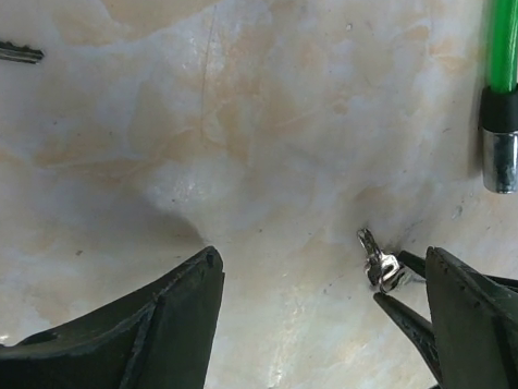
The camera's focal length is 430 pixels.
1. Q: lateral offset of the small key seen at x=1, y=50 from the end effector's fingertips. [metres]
It's 0.073 m left.
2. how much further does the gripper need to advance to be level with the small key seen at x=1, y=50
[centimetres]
Roughly 0.5 cm ahead of the tips.
